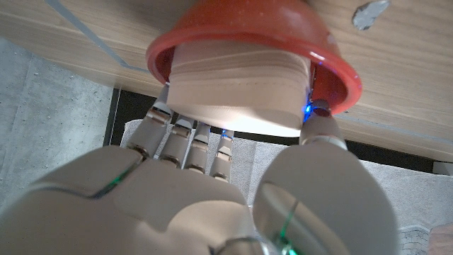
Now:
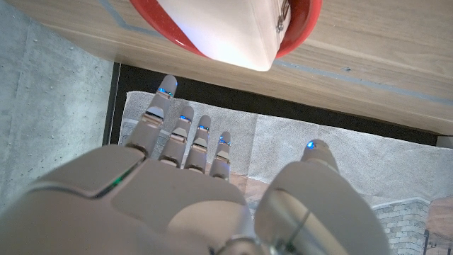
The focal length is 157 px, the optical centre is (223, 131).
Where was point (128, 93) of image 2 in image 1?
[127, 123]
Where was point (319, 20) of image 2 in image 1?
hidden
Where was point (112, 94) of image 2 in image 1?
[111, 120]
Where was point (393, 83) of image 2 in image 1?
[389, 124]
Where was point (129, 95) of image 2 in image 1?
[127, 124]
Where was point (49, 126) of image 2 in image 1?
[44, 156]
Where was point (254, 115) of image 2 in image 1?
[253, 142]
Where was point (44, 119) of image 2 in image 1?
[38, 149]
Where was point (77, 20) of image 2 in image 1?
[79, 58]
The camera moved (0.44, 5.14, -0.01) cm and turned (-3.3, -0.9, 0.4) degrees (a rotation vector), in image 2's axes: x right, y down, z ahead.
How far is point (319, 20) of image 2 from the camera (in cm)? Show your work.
Match in image 1: hidden, so can't triangulate
Depth: about 19.1 cm
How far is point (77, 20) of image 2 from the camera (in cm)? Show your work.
Match in image 1: (79, 58)
Lens distortion: small, but non-square pixels can throw off triangulation
Depth: about 30.5 cm
